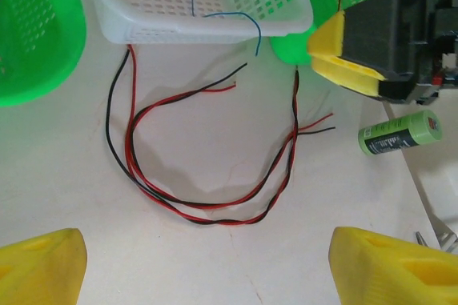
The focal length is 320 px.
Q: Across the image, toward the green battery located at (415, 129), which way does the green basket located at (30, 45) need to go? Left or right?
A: right
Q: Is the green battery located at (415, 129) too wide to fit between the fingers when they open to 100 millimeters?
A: no
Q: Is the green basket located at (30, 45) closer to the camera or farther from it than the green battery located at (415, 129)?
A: closer
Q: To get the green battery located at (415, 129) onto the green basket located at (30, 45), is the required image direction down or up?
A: up
